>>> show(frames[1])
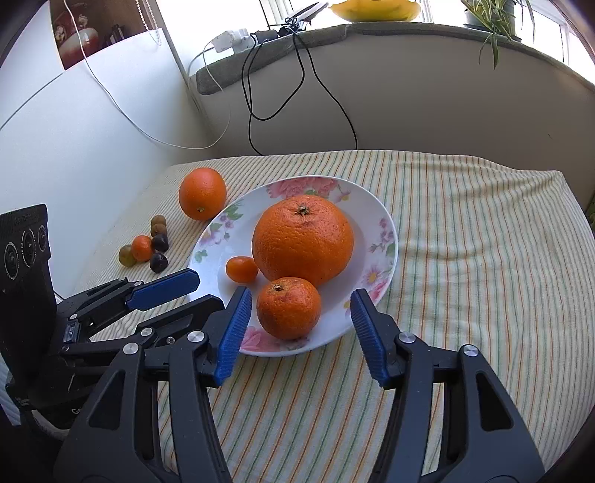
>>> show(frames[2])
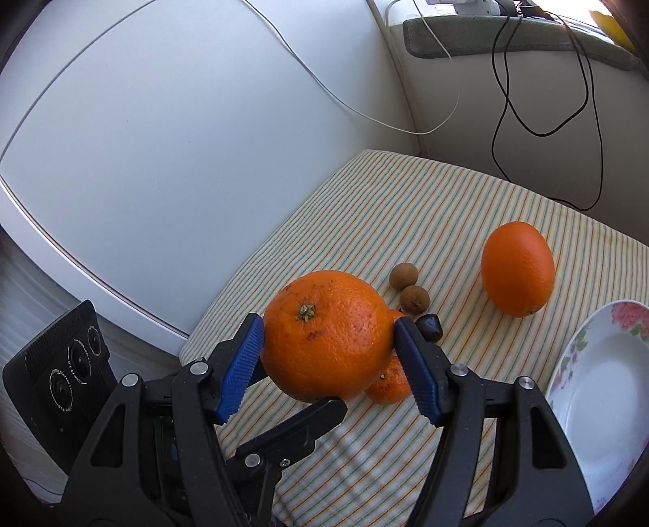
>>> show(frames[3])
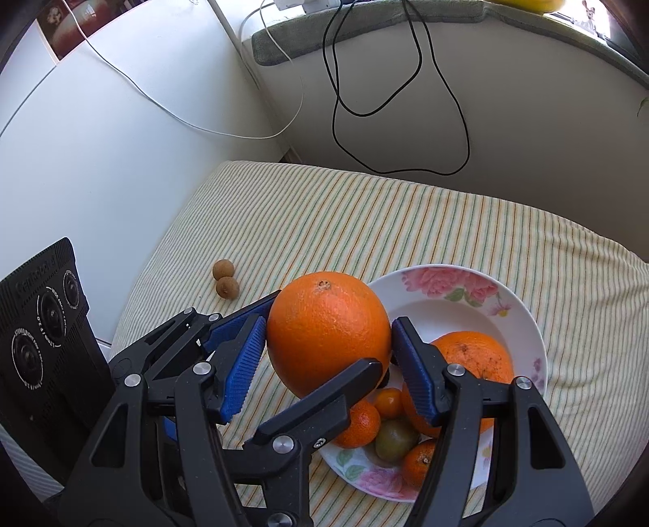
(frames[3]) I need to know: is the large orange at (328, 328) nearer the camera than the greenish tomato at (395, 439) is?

Yes.

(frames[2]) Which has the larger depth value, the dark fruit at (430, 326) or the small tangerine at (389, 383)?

It's the dark fruit.

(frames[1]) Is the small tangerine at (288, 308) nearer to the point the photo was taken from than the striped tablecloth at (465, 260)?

Yes.

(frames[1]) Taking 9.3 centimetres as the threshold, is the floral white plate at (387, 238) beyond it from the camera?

Yes.

